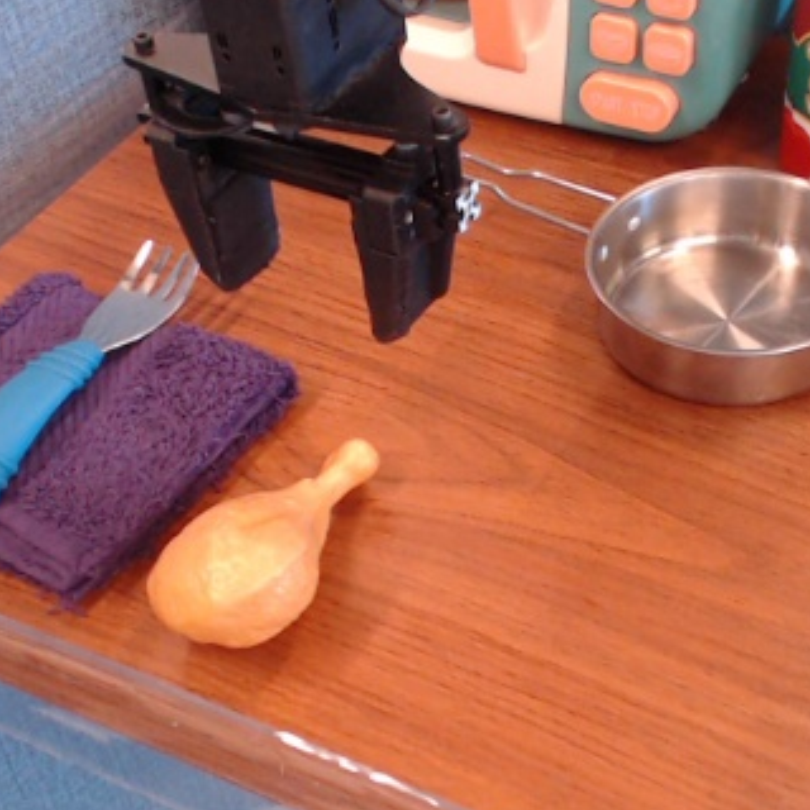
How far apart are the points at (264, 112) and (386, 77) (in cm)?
3.2
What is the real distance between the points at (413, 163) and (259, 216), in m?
0.077
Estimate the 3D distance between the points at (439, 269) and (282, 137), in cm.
5.3
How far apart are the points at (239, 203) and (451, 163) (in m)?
0.081
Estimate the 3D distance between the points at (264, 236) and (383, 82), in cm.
7.6
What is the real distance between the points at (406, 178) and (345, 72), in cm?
3.1
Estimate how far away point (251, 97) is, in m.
0.378
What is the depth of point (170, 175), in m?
0.408
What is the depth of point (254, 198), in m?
0.429
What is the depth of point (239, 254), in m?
0.431
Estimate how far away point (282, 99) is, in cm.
37.3
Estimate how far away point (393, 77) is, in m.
0.383
